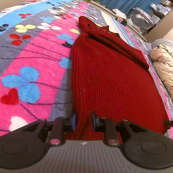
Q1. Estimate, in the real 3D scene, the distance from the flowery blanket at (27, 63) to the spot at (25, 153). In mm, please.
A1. 179

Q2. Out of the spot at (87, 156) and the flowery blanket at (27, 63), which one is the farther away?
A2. flowery blanket at (27, 63)

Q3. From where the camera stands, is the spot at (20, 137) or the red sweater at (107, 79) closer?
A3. spot at (20, 137)

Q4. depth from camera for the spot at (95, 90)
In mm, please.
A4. 216

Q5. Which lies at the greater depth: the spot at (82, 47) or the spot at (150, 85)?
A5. spot at (150, 85)

